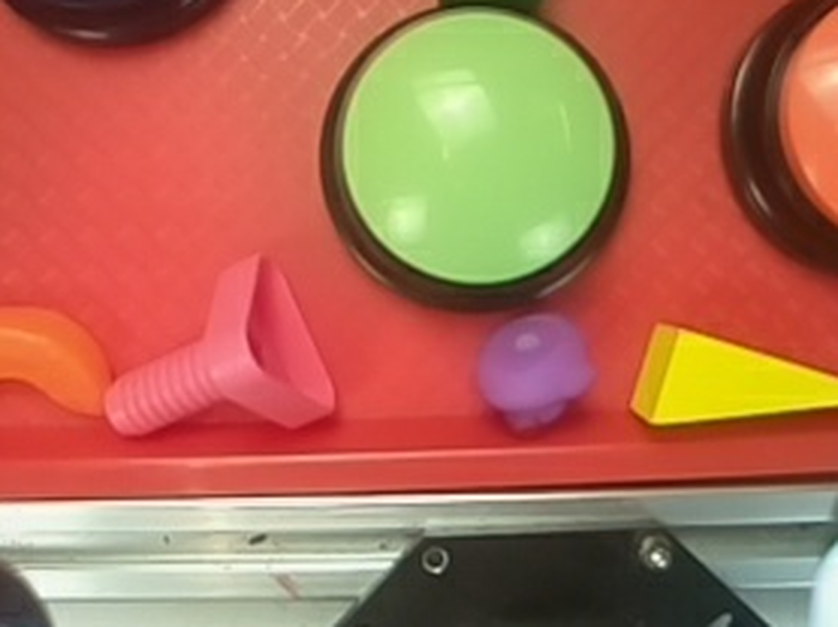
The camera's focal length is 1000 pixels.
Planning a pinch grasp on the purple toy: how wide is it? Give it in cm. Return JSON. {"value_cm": 3.1}
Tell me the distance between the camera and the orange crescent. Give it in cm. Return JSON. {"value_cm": 27.1}
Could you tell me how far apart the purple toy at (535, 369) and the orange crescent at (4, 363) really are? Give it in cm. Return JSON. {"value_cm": 14.5}
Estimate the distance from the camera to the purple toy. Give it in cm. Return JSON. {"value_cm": 26.8}
